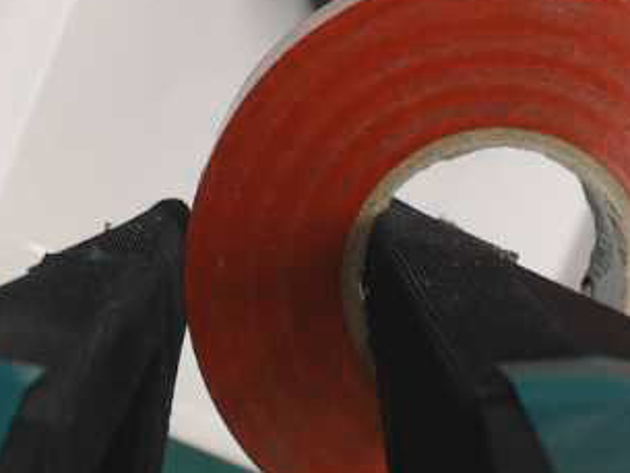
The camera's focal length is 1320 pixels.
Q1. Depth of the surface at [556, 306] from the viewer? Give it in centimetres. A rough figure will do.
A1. Looks like 12 centimetres.

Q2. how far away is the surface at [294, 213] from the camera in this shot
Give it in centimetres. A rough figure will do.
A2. 15 centimetres from the camera.

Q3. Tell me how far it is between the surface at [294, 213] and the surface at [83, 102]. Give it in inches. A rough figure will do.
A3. Looks like 9 inches.

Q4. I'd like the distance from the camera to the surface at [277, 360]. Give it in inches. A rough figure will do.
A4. That's 6 inches.

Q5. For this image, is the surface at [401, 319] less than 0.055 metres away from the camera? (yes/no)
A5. no

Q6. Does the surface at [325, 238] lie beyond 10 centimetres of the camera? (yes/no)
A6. yes

